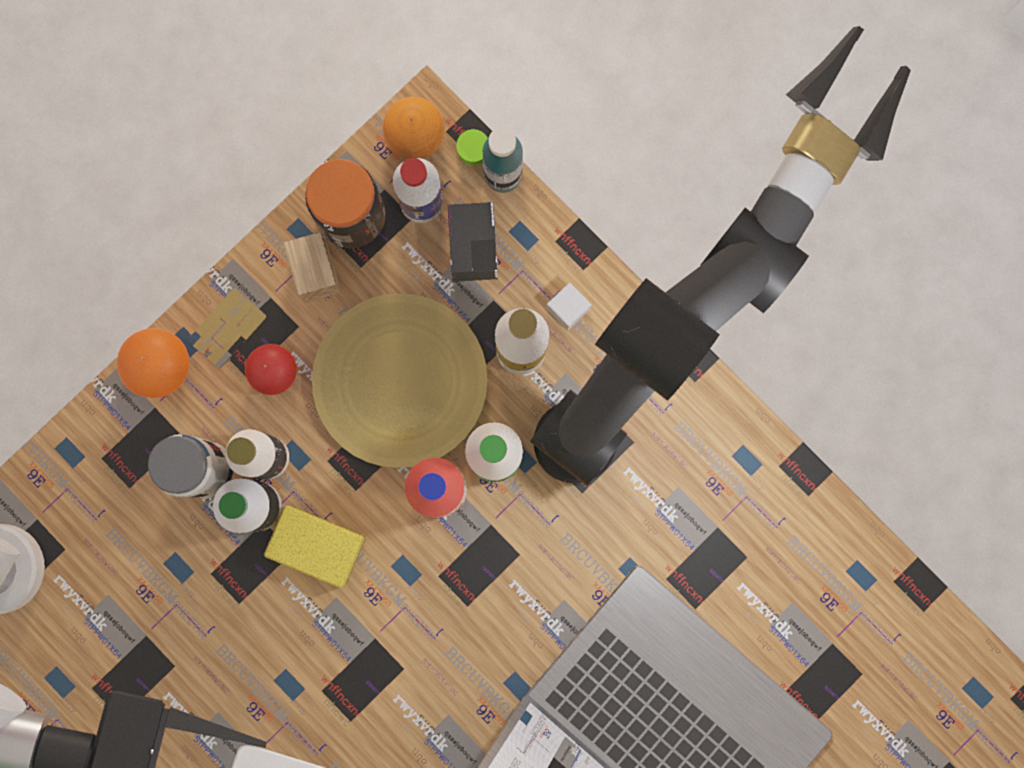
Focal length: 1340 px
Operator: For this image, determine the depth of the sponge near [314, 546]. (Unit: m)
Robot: 1.57 m
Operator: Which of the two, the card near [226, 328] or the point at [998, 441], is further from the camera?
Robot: The point at [998, 441]
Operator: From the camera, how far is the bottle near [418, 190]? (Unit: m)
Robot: 1.53 m
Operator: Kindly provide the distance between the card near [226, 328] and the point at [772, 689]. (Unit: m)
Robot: 0.78 m
